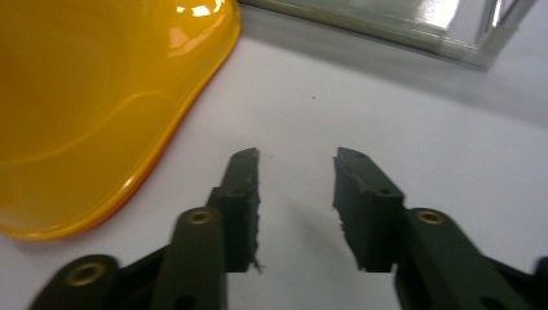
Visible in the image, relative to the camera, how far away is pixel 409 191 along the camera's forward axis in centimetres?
13.7

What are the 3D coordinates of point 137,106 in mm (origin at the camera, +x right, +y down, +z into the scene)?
(-83, -29, 171)

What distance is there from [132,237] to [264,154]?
0.07m

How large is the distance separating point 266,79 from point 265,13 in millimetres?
81

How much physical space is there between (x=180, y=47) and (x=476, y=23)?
0.722ft

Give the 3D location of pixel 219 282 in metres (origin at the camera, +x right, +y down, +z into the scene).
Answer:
(-0.010, 0.023, 0.051)

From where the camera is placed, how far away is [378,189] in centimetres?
7.2

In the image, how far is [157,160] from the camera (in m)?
0.15

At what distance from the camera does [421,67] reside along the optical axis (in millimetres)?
187

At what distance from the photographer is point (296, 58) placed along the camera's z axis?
0.20 m

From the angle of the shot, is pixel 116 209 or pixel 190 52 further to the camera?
pixel 190 52

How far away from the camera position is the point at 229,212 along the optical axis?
7.3 centimetres

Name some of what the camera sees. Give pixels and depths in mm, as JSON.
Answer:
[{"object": "yellow shaft", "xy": [91, 116], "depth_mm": 163}]

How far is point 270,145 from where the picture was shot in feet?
0.51

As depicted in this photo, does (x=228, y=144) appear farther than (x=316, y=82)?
No

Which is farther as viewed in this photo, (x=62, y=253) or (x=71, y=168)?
(x=71, y=168)

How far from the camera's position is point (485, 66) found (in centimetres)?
18.2

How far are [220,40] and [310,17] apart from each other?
0.08 m
